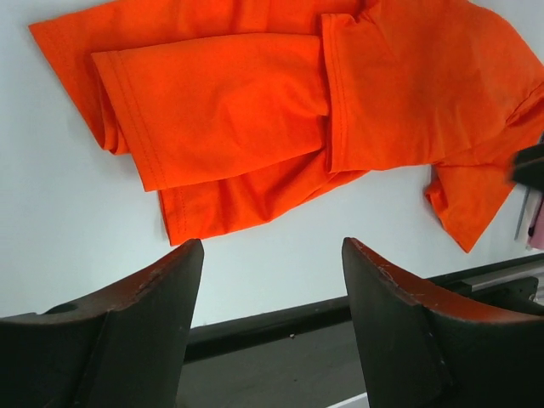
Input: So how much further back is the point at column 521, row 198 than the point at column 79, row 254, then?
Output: 240 mm.
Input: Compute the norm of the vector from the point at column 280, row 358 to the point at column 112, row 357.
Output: 345 mm.
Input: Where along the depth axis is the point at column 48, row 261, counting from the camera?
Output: 262 mm.
